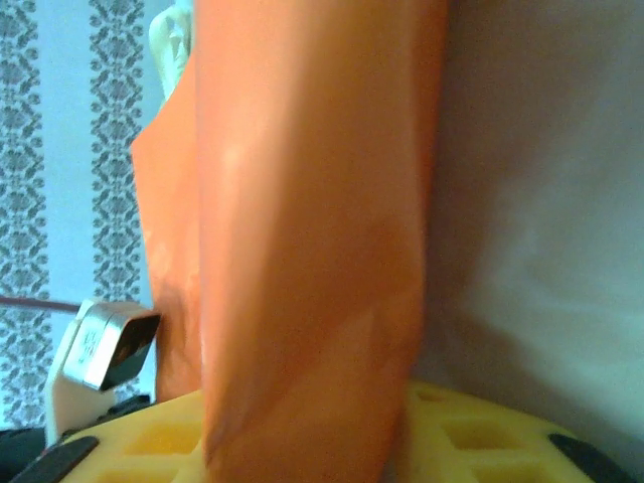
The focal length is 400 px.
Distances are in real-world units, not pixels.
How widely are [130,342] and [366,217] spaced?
20.4 cm

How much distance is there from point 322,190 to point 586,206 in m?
0.045

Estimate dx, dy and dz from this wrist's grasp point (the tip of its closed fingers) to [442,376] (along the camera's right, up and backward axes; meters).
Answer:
(0.028, 0.004, -0.002)

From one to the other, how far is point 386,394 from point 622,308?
4.2 cm

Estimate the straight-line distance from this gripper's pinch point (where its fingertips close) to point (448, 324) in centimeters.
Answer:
3.4

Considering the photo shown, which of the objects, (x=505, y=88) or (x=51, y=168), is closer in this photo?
(x=505, y=88)

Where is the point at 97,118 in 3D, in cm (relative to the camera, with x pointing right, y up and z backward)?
(-34.5, 19.5, -60.1)

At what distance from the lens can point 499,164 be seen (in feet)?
0.266

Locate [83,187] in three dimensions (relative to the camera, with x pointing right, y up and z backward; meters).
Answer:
(-0.375, 0.091, -0.616)

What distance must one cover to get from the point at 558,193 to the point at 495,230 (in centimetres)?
1.5

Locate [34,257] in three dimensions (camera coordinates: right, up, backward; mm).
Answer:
(-447, -18, -609)

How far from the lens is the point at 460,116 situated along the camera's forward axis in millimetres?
87

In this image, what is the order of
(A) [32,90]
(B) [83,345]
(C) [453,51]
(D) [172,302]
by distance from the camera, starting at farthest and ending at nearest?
(A) [32,90] → (D) [172,302] → (B) [83,345] → (C) [453,51]

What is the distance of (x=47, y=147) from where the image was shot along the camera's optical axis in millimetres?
583

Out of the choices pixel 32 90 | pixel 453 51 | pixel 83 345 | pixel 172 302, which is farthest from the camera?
pixel 32 90

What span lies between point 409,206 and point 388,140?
1.3 cm

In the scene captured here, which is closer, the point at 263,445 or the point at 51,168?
the point at 263,445

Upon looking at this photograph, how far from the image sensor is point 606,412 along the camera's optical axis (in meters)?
0.064

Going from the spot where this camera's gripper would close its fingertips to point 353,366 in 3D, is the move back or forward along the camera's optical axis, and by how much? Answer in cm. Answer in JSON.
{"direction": "back", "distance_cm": 2.1}

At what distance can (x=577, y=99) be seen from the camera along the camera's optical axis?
0.068 meters

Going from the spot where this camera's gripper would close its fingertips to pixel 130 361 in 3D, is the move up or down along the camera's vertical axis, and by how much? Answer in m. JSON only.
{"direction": "down", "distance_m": 0.033}

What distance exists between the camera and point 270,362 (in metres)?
0.068

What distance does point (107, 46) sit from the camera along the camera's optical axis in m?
0.582

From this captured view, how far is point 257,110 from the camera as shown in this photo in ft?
0.204

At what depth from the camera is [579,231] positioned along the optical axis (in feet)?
0.223

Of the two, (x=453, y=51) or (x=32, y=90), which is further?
(x=32, y=90)

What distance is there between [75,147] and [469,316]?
67.4 cm
